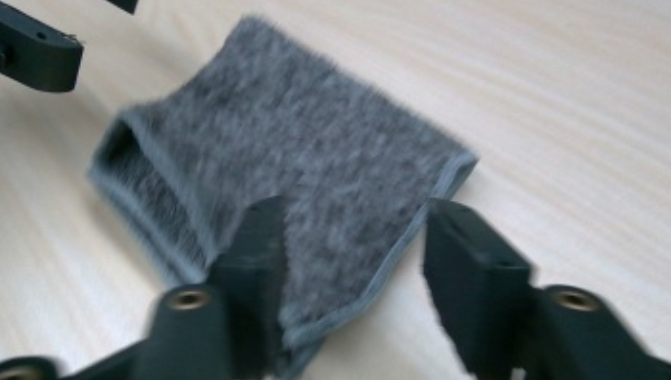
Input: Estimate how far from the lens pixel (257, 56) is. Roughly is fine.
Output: 217mm.
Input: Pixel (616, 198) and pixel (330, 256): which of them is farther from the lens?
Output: Pixel (616, 198).
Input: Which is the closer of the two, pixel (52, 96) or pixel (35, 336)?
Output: Pixel (35, 336).
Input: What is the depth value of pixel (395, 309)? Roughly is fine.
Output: 175mm.
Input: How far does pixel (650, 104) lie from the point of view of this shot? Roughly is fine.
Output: 242mm.
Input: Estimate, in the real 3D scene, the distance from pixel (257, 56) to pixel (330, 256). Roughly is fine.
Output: 113mm.
